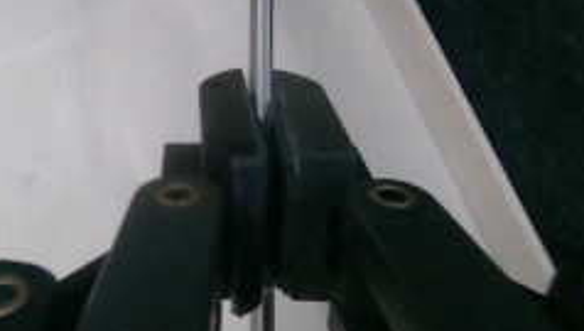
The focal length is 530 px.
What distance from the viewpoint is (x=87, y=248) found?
15.7 cm

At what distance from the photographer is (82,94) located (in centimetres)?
16.7

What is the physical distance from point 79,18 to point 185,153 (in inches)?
4.12

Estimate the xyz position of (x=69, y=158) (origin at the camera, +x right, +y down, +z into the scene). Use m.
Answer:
(-0.071, -0.002, 0.162)

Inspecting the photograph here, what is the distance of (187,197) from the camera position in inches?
3.06

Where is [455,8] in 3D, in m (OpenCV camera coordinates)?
(0.056, -0.055, 0.194)

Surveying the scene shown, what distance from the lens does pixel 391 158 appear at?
17.3 cm

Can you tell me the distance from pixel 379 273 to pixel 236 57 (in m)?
0.118

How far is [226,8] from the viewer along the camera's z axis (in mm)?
178

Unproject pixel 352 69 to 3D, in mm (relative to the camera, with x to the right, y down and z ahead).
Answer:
(19, -31, 178)

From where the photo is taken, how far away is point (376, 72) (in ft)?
0.585

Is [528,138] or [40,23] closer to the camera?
[40,23]

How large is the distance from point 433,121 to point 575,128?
2.06 inches

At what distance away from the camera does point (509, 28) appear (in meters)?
0.192

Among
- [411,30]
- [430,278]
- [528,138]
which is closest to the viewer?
[430,278]

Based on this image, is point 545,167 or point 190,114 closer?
point 190,114

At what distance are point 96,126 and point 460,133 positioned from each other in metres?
0.113

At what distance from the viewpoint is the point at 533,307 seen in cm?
6.3

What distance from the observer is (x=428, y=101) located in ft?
0.574

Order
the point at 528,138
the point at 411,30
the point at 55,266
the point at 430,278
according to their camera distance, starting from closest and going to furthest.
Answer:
the point at 430,278 < the point at 55,266 < the point at 411,30 < the point at 528,138

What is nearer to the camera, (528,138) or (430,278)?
(430,278)

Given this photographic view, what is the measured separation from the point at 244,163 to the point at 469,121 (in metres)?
0.104

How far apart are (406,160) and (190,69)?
75 mm
